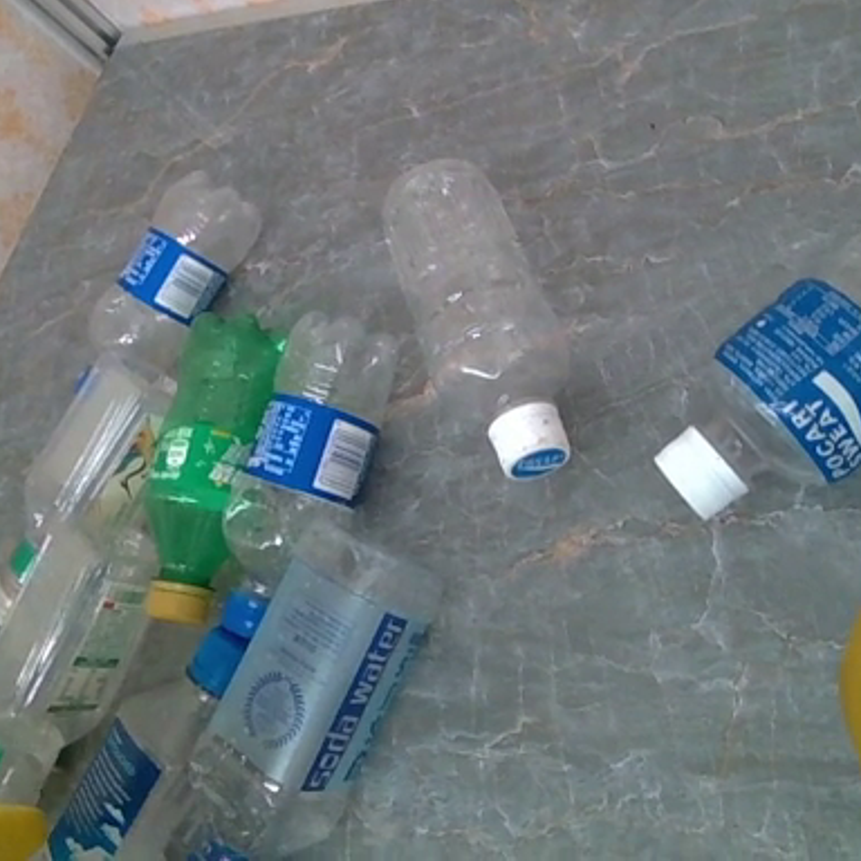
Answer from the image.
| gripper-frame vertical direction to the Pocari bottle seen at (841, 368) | down |
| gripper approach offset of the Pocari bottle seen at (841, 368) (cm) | 18.7 |
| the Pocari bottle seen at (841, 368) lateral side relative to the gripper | right |
